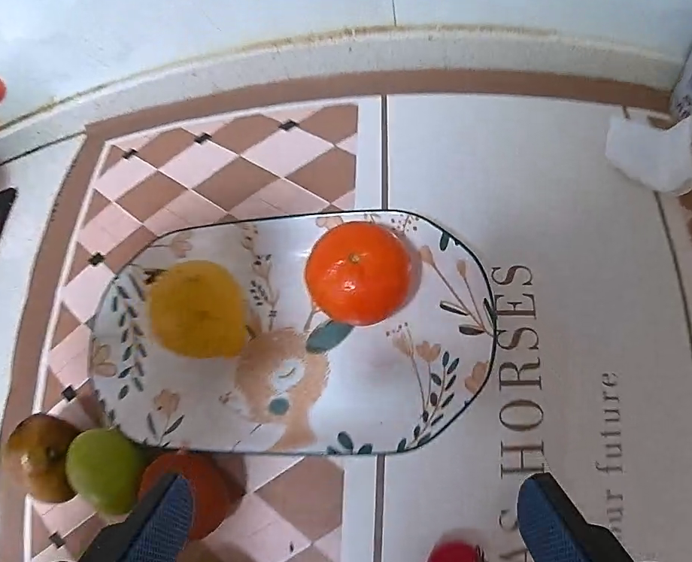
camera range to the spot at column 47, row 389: 0.327 m
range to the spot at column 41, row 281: 0.377 m
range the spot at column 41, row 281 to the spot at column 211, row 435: 0.255 m
